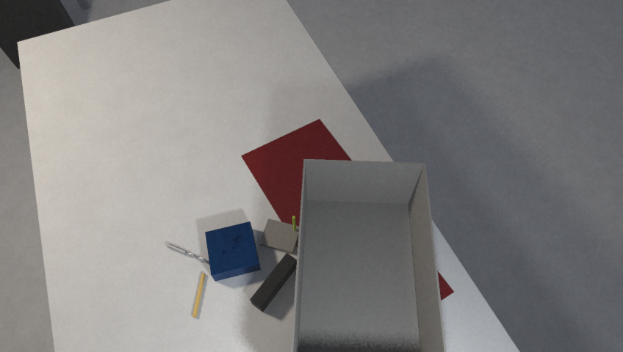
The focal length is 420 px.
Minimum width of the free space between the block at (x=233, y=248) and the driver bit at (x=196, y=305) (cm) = 1.5 centimetres
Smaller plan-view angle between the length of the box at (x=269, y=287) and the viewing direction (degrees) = 37 degrees
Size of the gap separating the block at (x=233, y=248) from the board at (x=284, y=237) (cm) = 0.7 centimetres
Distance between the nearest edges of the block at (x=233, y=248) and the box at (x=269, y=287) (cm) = 2.9 centimetres
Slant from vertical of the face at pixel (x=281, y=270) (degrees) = 90 degrees
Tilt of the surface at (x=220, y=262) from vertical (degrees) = 90 degrees
